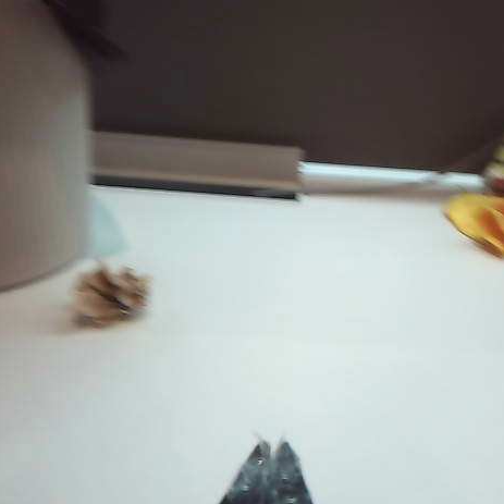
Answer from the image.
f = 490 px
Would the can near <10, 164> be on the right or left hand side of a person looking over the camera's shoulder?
Left.
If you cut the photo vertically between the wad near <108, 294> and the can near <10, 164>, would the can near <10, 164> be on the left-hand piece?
Yes.
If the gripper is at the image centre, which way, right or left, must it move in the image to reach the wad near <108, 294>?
Left.
